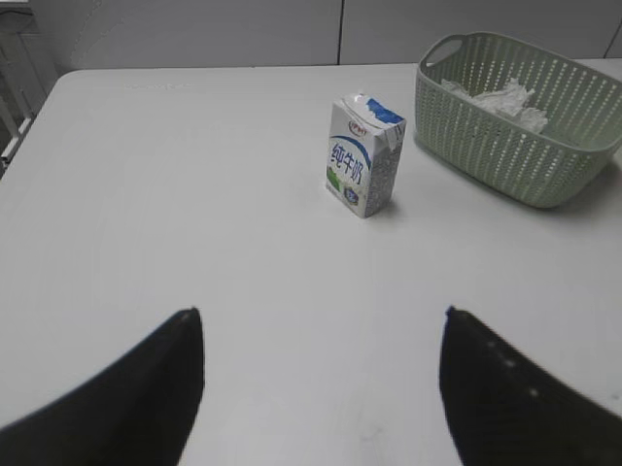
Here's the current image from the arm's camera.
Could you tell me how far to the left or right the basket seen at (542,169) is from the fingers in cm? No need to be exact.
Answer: I'd say 21 cm to the right.
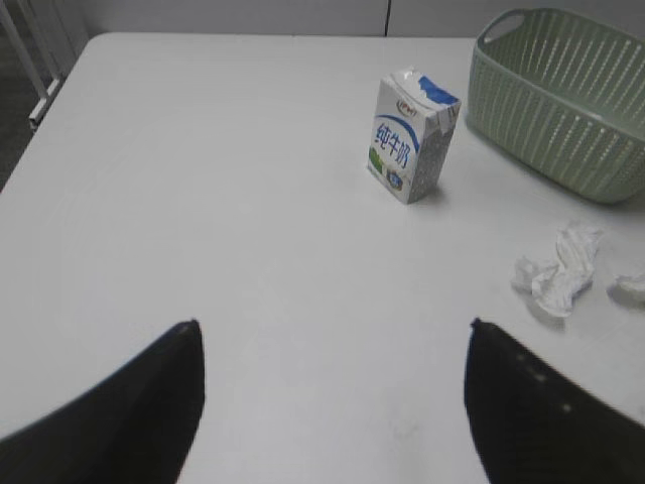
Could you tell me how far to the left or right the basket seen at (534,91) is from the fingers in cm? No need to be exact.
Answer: I'd say 19 cm to the right.
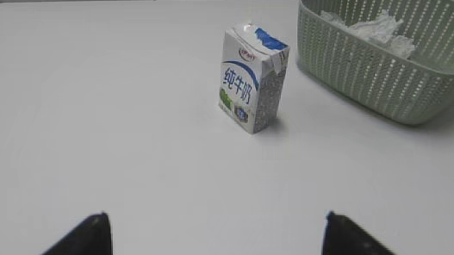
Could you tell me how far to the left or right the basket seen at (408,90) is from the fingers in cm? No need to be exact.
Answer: I'd say 21 cm to the right.
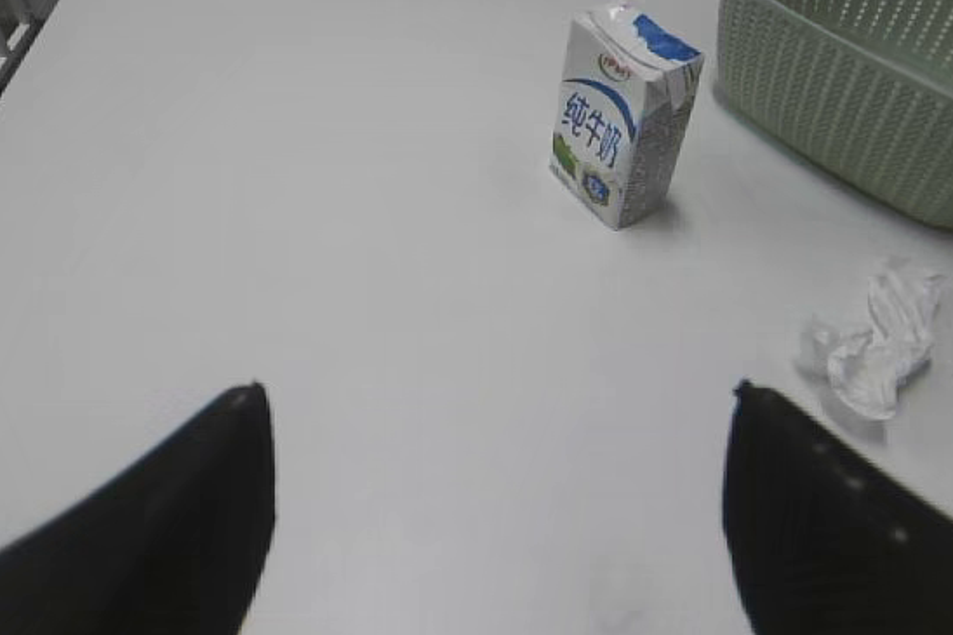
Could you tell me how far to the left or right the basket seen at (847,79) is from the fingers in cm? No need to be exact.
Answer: I'd say 20 cm to the right.
